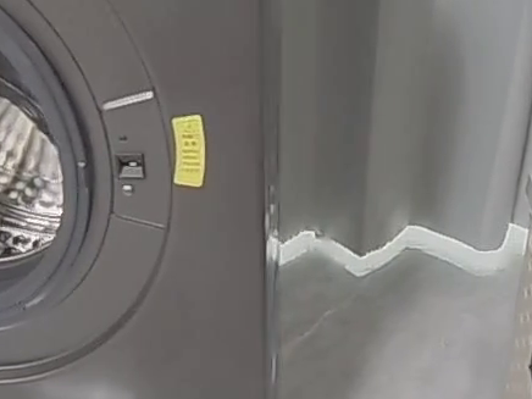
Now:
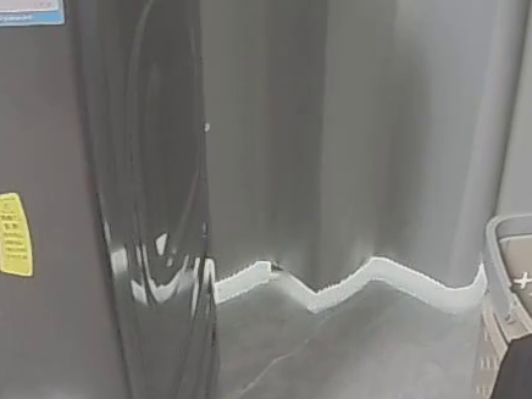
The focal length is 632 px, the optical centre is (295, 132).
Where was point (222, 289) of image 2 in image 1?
[281, 251]
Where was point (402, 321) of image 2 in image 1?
[437, 280]
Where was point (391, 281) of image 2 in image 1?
[425, 247]
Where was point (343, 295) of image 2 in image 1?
[383, 260]
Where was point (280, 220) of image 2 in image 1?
[326, 190]
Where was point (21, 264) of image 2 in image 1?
[193, 176]
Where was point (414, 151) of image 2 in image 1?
[448, 125]
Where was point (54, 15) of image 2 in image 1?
out of view
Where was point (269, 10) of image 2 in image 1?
out of view
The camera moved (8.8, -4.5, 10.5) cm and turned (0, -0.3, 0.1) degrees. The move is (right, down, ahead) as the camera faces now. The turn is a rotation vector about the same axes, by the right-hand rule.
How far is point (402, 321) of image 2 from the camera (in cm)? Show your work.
In image 1: (437, 280)
Lens distortion: too large to triangulate
Estimated depth ≈ 99.9 cm
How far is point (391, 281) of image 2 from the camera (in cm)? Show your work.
In image 1: (425, 247)
Lens distortion: small
Corrected for the turn = (425, 247) rotated by (0, 0.3, -0.1) degrees = (429, 247)
Parallax in x = 429 - 391 = 38 px
Pixels from centre = 429 - 295 = 134 px
Depth = (focal length × move right - pixels from centre × move ahead) / parallax = (632 × 8.8 - 134 × 10.5) / 38 = (5561.6 - 1407) / 38 = 4154.6 / 38 = 109.3 cm
